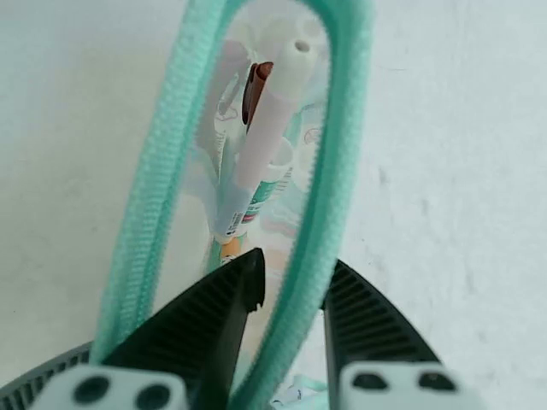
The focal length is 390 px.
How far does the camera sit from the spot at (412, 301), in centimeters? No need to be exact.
About 27cm.
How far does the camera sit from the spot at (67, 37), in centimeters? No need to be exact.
About 27cm.
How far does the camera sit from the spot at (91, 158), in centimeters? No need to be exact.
About 28cm.
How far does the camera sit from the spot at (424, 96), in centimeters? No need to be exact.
About 25cm.
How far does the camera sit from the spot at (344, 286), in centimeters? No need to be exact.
About 11cm.
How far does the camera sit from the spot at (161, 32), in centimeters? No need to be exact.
About 26cm.
